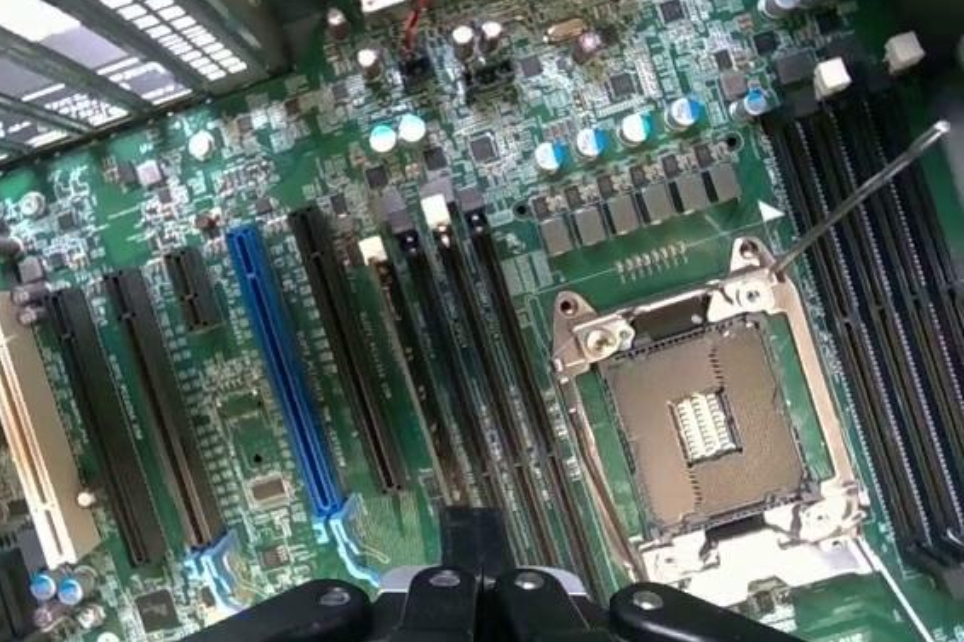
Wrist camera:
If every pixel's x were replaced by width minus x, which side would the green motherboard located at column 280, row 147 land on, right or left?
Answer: right
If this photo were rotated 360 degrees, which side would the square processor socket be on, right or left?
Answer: right
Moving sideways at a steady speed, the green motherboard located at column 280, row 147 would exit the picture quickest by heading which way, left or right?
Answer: left
